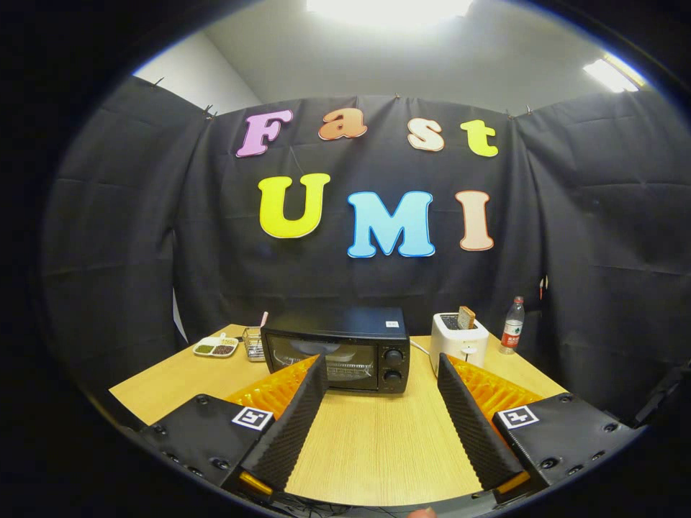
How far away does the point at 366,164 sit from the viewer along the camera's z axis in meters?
0.975

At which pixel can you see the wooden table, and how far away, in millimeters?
(381, 439), 311 millimeters

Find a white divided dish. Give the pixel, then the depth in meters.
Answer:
(215, 347), 0.688 meters

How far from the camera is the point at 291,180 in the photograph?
100.0 centimetres

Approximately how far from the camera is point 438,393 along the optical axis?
1.436ft

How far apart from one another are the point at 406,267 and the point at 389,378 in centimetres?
58.4

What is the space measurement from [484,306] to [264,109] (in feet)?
5.564

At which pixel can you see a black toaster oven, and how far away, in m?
(337,350), 0.468 m

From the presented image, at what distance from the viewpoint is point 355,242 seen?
956mm

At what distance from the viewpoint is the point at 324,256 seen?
966 millimetres

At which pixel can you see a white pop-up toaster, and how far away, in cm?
[458, 339], 46.6 cm

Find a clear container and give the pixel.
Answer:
(253, 343)

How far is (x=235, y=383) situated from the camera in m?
0.508

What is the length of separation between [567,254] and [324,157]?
3.721ft

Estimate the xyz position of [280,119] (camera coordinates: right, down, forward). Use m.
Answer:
(-0.399, -0.873, 1.042)

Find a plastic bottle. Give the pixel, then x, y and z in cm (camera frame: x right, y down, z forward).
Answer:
[512, 326], at (49.5, 23.4, 55.2)

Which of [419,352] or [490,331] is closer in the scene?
[419,352]

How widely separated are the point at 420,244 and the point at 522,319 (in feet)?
1.734

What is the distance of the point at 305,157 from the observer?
1004mm

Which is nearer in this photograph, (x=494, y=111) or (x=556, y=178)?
(x=556, y=178)

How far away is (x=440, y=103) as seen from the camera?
967 mm

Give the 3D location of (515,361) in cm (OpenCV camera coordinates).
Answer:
(49.0, 35.3, 50.0)
